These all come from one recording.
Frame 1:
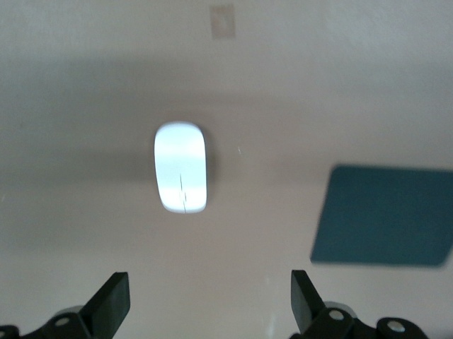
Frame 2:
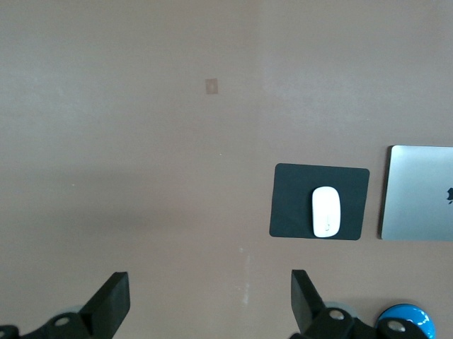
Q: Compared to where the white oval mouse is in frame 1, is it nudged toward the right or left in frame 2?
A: right
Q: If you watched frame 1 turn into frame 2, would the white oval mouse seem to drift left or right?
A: right
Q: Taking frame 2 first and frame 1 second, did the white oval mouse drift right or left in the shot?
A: left
